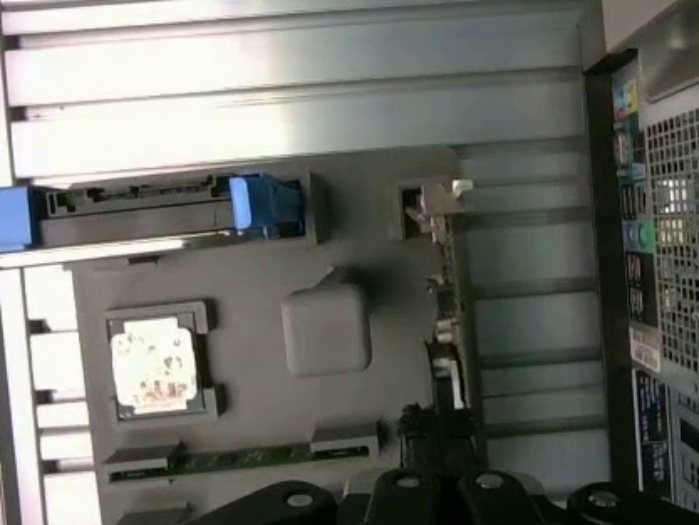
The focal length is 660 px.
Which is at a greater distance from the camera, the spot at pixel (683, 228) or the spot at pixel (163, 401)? The spot at pixel (163, 401).
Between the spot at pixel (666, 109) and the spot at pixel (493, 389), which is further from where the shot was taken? The spot at pixel (493, 389).
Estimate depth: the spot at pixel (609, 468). 37.2 cm.
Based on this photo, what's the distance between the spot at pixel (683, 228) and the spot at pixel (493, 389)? 14.6 cm.
